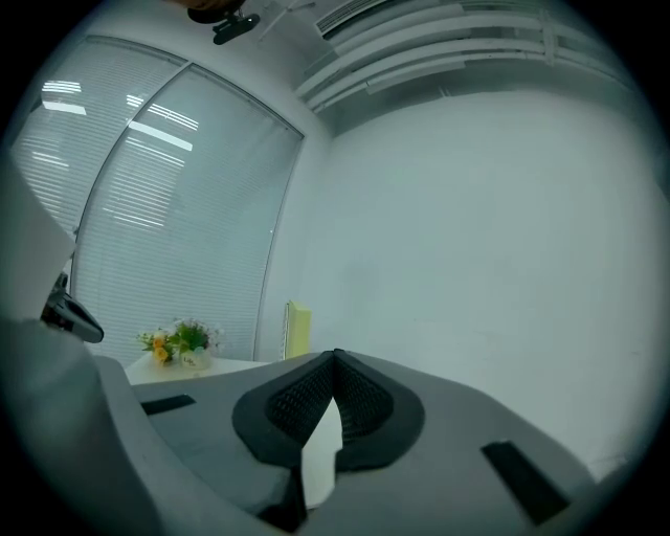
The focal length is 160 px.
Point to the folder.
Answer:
[297,329]

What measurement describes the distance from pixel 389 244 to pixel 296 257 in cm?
68.8

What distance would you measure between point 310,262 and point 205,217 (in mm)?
744

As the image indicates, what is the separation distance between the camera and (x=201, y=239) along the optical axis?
2.393 ft

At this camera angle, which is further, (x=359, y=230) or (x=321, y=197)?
(x=321, y=197)

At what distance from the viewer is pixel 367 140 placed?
1096 mm

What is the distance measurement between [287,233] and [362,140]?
1033mm

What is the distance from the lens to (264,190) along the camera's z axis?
3.224 ft

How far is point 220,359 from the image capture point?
0.539 metres

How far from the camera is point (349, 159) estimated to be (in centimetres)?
117.1

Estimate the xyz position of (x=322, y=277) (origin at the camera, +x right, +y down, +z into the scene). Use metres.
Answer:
(-0.086, 0.058, 1.052)

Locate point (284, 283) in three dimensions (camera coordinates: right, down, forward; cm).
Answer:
(-36.8, 9.9, 109.2)

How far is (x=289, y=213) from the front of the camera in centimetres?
111.4

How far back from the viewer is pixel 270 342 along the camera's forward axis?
1002 mm

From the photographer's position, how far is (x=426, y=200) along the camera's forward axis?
0.720 m

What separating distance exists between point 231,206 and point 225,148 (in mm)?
410

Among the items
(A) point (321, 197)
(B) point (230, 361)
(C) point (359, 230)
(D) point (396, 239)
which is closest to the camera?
(B) point (230, 361)

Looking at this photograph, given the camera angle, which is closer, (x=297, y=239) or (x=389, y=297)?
(x=389, y=297)
